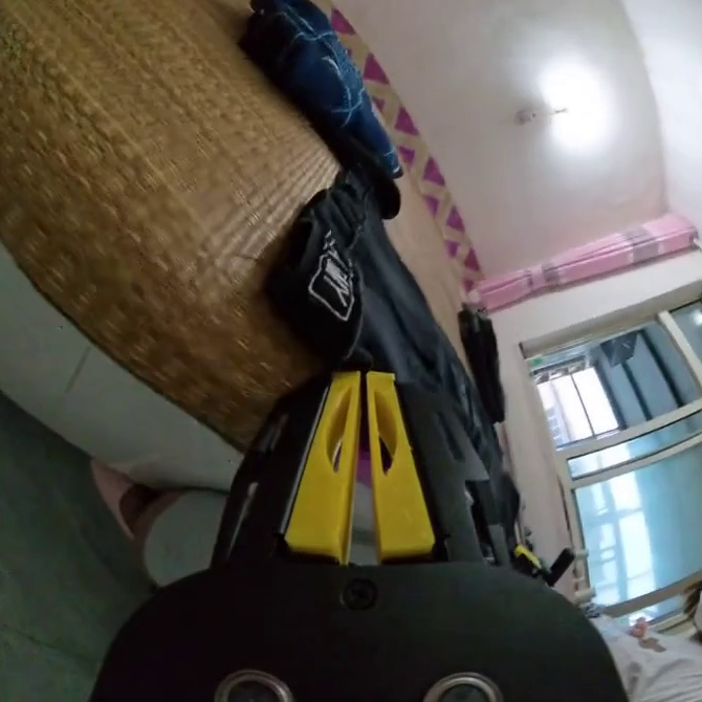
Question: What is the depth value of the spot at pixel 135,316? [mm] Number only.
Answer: 85

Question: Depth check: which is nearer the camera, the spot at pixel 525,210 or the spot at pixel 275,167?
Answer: spot at pixel 275,167

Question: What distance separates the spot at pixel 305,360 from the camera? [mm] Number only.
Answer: 147

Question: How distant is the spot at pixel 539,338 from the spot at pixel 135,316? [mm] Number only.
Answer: 1995

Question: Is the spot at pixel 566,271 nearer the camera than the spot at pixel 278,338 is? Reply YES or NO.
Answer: NO

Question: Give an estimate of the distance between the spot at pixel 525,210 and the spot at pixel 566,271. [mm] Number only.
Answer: 500

